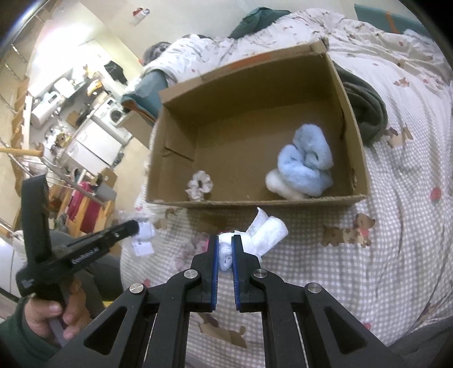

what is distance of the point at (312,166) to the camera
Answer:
19.1 cm
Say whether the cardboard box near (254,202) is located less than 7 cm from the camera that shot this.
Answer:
no
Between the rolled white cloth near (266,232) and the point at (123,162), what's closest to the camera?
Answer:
the rolled white cloth near (266,232)
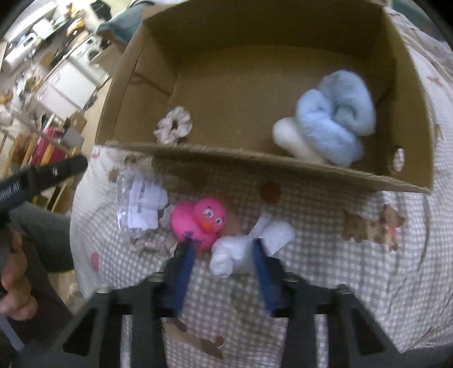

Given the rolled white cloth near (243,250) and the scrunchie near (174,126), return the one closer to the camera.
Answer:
the rolled white cloth
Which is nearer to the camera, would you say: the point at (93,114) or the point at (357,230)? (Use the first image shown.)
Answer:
the point at (357,230)
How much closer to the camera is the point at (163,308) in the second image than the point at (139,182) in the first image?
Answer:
151.7 cm
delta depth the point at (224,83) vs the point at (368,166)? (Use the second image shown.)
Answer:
7.1 cm
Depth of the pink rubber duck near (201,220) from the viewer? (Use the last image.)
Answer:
13.2 cm
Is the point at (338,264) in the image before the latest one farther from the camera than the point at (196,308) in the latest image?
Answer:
yes
